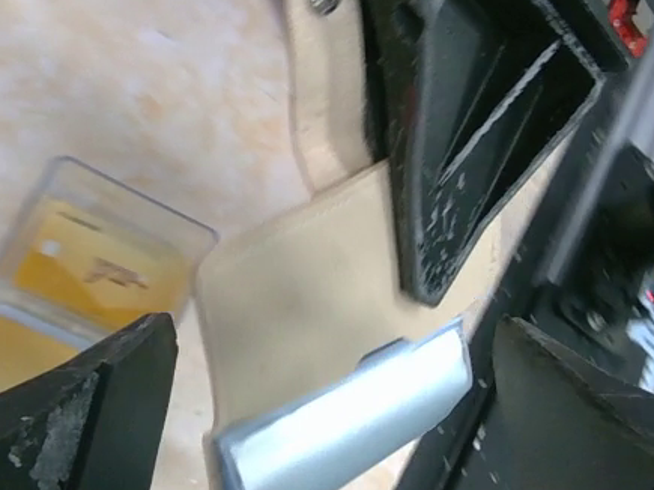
How far does the camera sit from the spot at pixel <212, 21>, in inches? Leave out the unit. -> 18.4
which one is more distant the spot at pixel <520, 301> or the spot at pixel <169, 95> -> spot at pixel <520, 301>
Measured from the camera, is the spot at pixel <59, 266> farther than the spot at pixel <579, 170>? Return a boolean. -> false
